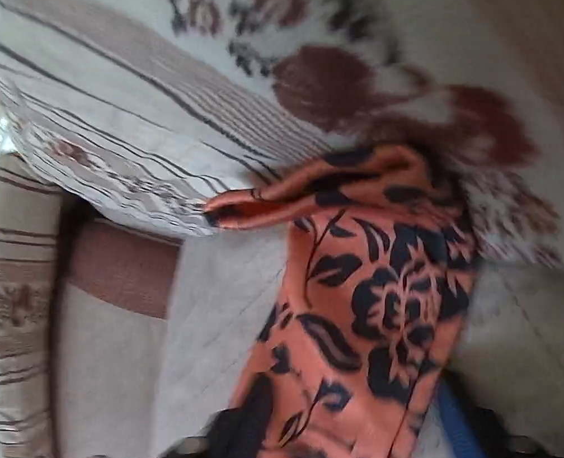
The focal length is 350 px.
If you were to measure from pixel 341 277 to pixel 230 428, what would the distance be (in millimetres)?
67

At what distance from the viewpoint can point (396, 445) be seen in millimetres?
101

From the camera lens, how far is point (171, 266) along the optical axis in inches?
20.78

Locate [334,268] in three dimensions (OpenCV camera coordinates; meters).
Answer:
(0.020, 0.014, 0.126)

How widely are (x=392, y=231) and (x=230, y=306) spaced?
0.187 m

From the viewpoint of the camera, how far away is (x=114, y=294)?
504 mm

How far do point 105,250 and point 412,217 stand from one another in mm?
526

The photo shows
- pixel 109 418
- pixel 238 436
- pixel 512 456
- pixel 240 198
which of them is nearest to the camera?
pixel 512 456

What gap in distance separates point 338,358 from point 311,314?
0.019m

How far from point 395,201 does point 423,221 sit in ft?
0.047

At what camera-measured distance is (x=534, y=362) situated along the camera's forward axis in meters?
0.076

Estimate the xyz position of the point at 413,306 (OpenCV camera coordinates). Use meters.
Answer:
(0.043, 0.025, 0.106)

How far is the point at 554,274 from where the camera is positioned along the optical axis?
3.16 inches

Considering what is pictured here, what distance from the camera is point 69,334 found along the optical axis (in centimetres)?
48.3

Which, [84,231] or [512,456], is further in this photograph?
[84,231]

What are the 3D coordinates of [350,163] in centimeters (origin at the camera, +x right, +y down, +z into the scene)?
(1.8, -1.9, 9.4)

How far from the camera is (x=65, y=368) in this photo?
47.6 centimetres

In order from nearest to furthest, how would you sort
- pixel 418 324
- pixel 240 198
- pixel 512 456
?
pixel 512 456 < pixel 418 324 < pixel 240 198

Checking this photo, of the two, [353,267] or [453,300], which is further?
[353,267]

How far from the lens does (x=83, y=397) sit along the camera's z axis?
0.478m

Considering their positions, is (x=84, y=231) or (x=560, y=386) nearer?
(x=560, y=386)

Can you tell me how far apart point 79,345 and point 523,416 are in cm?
60.3

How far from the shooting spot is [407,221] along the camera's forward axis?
0.348 feet
